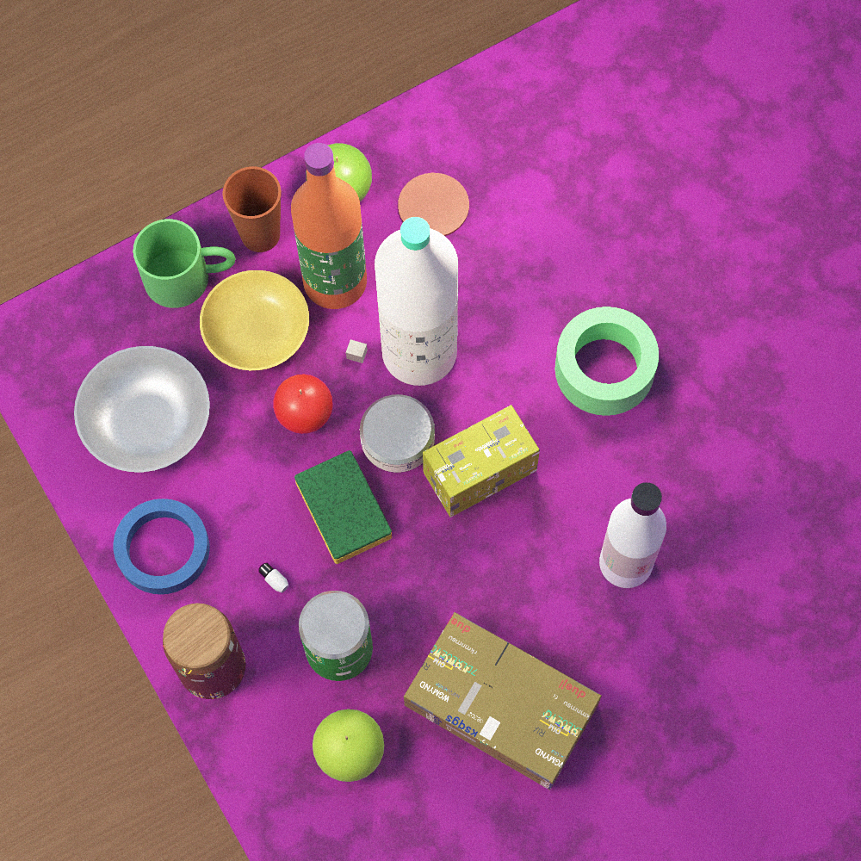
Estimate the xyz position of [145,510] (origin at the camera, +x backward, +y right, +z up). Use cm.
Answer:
(-207.7, -31.9, -8.9)

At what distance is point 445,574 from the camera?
207.2cm

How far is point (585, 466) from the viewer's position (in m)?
2.116

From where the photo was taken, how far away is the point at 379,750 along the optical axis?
76.85 inches

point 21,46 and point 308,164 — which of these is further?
point 21,46

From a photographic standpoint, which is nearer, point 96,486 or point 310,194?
point 310,194

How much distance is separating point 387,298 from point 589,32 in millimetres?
565

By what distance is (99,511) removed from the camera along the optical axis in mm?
2102

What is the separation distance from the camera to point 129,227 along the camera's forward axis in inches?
114.37

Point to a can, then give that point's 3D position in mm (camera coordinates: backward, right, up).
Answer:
(336, 635), at (-1936, -99, -215)

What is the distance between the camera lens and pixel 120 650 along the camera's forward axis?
2666 mm

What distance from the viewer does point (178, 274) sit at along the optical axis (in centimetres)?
211.9

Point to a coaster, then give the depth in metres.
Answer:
(435, 201), 2.233 metres

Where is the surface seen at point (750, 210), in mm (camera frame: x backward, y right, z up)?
(-2229, 385, 265)

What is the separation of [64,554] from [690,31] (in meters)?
1.169

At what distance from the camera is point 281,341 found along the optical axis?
217.0cm

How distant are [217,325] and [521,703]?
575mm

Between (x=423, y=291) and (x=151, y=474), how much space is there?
0.413 metres

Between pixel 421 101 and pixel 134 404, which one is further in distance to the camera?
pixel 421 101
